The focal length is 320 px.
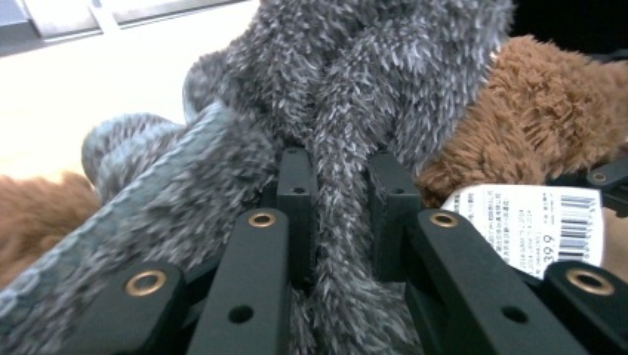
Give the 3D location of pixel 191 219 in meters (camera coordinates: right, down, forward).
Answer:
(-0.037, 0.013, 0.098)

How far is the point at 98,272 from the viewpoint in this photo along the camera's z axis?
8.8 centimetres

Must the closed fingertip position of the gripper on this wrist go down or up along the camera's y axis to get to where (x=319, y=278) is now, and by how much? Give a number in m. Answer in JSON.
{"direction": "down", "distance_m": 0.032}

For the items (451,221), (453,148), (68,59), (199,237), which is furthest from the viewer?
(68,59)

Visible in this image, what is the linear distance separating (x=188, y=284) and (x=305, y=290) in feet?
0.102

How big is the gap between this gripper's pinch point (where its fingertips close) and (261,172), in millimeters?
23

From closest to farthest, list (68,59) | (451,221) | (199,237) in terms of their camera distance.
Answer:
(451,221) → (199,237) → (68,59)

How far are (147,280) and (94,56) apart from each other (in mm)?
350

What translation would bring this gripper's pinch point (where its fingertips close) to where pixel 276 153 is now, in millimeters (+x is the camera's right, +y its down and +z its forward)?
(-18, -4, 7)

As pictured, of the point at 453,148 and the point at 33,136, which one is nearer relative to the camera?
the point at 453,148

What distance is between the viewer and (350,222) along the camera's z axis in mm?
90

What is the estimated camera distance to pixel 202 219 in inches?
3.92

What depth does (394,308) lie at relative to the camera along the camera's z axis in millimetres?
81

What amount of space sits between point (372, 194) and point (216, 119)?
5.7 centimetres

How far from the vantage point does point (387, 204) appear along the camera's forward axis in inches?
3.20

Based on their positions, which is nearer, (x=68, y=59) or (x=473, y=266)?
(x=473, y=266)

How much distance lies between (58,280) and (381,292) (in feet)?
0.282

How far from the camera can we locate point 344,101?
101mm

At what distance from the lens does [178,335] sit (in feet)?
0.196

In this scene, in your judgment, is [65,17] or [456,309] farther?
[65,17]

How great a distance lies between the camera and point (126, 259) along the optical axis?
91 mm

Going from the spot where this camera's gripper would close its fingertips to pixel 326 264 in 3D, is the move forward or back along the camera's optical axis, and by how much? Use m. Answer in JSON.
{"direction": "back", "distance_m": 0.022}

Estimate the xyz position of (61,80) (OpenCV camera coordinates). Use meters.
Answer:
(-0.233, -0.090, 0.294)

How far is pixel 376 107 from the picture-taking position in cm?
10.2

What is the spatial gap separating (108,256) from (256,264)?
0.054 metres

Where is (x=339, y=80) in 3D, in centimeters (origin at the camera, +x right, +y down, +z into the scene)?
(0.8, -3.2, 10.4)
